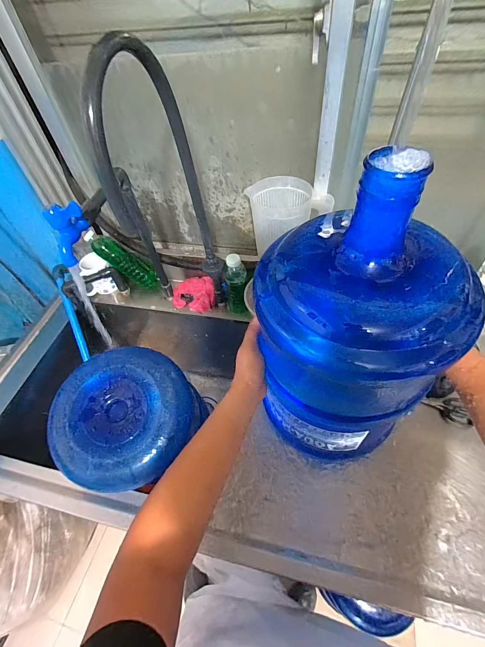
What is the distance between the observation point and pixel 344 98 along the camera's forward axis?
1.817ft

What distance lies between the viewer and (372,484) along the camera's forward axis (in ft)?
1.740

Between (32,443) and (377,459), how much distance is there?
83.0cm

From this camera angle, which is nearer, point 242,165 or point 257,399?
point 257,399

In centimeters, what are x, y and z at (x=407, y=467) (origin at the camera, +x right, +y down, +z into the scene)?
(30.1, 26.2, 54.6)

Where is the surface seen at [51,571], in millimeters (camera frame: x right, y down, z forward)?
(-596, 775, 936)

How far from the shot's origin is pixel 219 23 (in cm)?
66.2

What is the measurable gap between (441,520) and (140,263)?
865 mm

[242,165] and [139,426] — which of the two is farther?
[242,165]

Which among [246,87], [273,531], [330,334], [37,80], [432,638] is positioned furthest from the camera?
[432,638]

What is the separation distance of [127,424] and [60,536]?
2.614 feet

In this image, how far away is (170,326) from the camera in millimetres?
1324

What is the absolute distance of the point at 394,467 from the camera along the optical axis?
21.43 inches

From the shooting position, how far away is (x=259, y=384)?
16.43 inches

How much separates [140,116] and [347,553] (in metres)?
0.969

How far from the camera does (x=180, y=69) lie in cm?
60.1

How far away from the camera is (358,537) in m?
0.490

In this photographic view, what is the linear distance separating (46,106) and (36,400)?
72.7 cm

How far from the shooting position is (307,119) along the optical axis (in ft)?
2.008

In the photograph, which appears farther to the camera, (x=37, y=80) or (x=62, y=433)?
(x=37, y=80)

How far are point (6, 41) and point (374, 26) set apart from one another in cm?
74.2

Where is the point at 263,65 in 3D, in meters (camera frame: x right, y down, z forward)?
(0.039, -0.488, 0.566)

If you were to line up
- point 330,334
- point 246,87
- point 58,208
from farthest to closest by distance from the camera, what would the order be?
1. point 246,87
2. point 58,208
3. point 330,334
